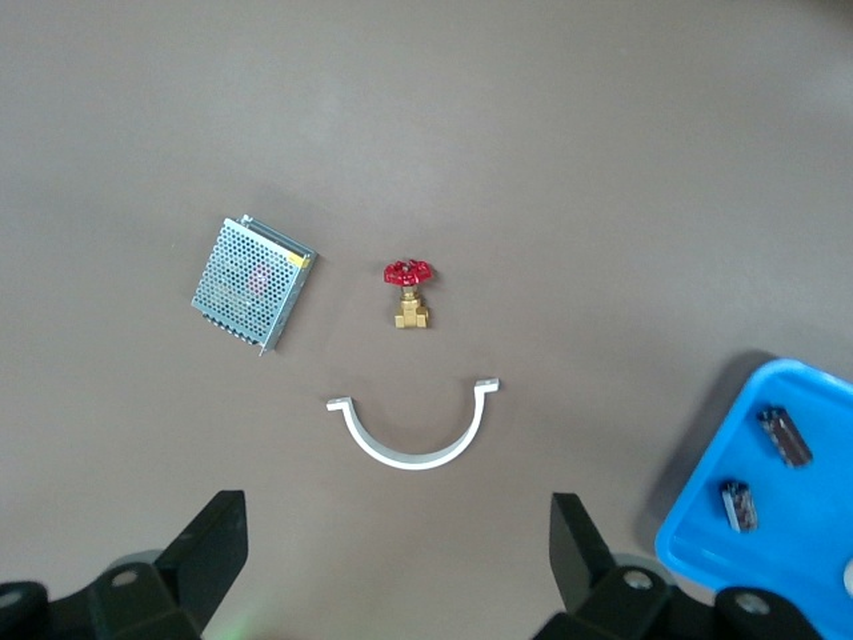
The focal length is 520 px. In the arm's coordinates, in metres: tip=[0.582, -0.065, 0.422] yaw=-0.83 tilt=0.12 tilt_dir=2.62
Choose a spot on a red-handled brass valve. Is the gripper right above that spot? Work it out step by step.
Red-handled brass valve: pixel (407, 274)
Spot straight below the gripper: (466, 332)
Gap right in the picture ≈ -0.060 m
Gap up in the picture ≈ 0.068 m
Picture right, in the arm's axes = (cos(yaw), sin(yaw)) = (cos(-0.83), sin(-0.83)) = (0.675, -0.738)
Picture up, in the arm's axes = (-sin(yaw), cos(yaw)) = (0.738, 0.675)
Move = gap right × picture right + gap up × picture up = -0.060 × (0.675, -0.738) + 0.068 × (0.738, 0.675) = (0.010, 0.090) m
New position = tip + move = (0.582, -0.065) + (0.010, 0.090) = (0.592, 0.025) m
Length of the move = √(0.010² + 0.090²) = 0.091 m
Lined up (within 0.02 m)? 0.091 ≥ 0.02, so no
